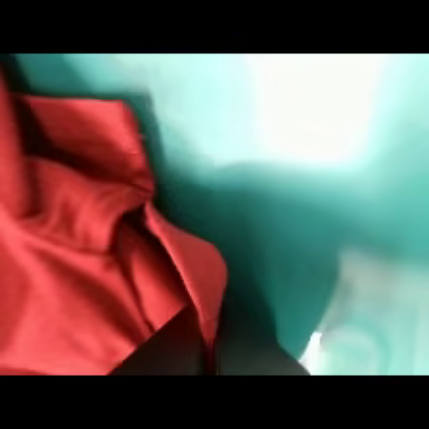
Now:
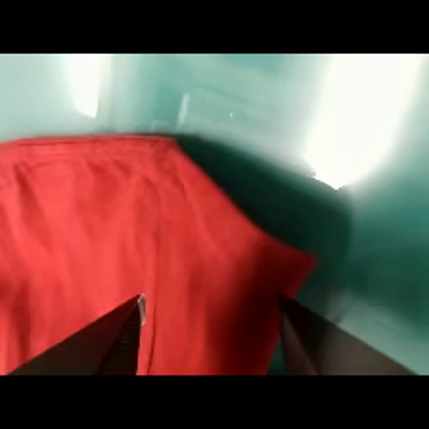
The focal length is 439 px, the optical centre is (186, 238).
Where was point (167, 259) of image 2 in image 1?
out of view
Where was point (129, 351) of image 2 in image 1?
on the gripper
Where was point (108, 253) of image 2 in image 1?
out of view
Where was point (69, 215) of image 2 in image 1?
out of view
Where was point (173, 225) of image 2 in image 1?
out of view
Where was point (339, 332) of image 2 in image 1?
on the gripper
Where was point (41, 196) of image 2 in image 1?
out of view
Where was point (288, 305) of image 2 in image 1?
on the gripper
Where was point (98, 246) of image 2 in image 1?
out of view
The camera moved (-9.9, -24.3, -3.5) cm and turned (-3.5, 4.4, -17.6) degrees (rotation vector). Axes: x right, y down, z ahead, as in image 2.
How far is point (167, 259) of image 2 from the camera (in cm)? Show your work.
Match in image 1: out of view, so can't triangulate
Depth ≈ 18.1 cm
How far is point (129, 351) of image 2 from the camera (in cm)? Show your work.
Match in image 1: it moves with the camera, so can't triangulate
Depth ≈ 14.4 cm
